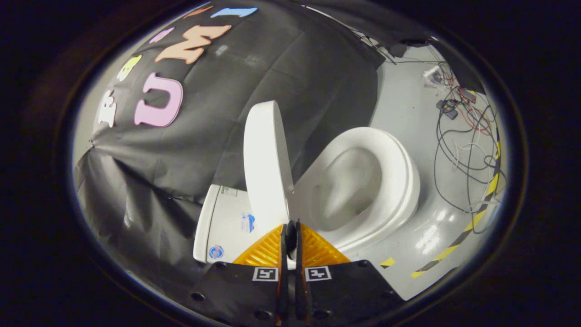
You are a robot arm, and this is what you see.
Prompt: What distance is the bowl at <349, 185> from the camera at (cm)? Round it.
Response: 44 cm.

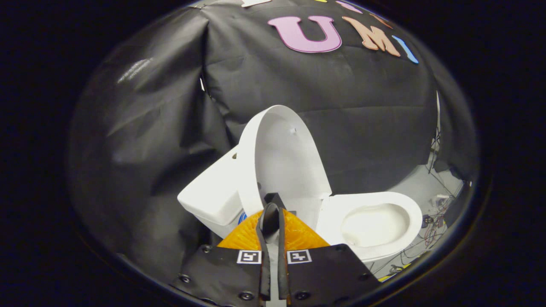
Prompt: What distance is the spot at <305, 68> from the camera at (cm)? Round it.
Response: 42 cm.

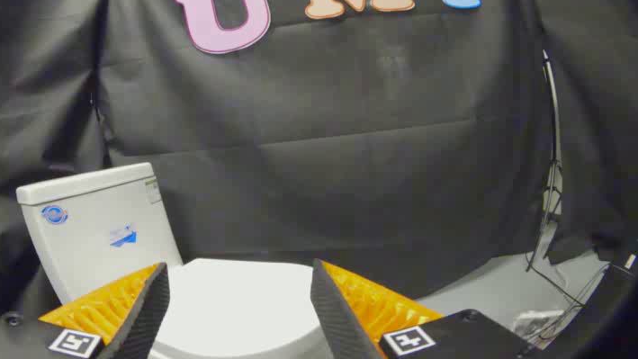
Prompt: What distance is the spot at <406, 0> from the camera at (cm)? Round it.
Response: 66 cm.

